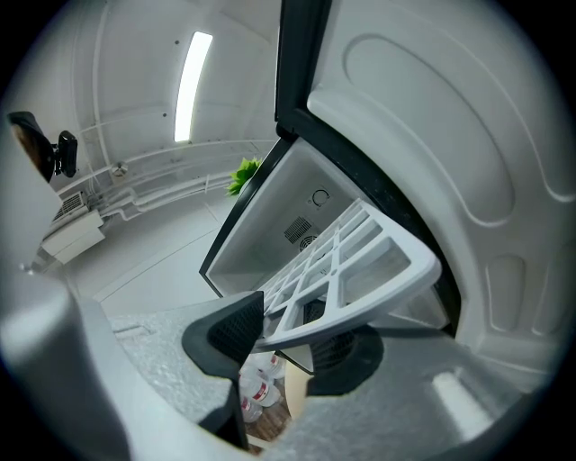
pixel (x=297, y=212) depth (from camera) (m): 0.40
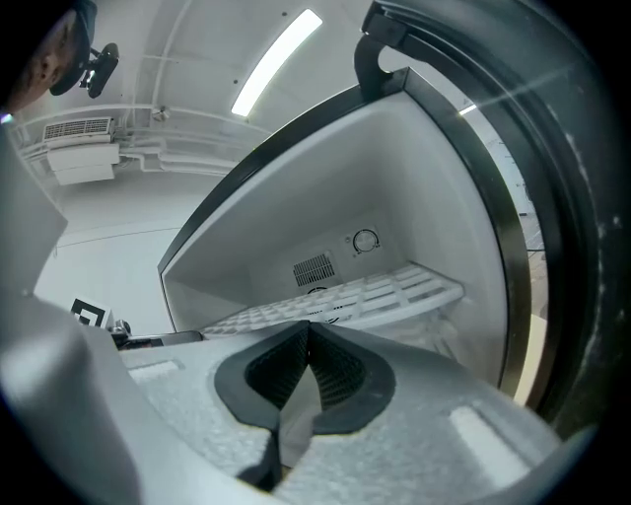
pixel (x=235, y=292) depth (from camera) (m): 0.32
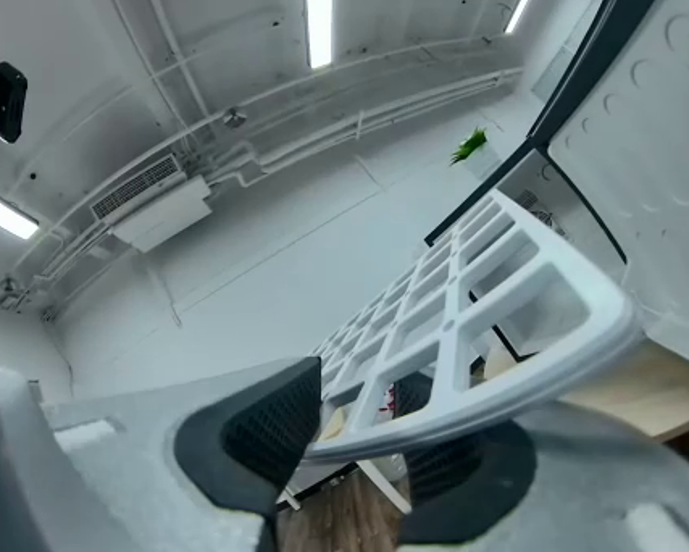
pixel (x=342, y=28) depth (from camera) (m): 2.01
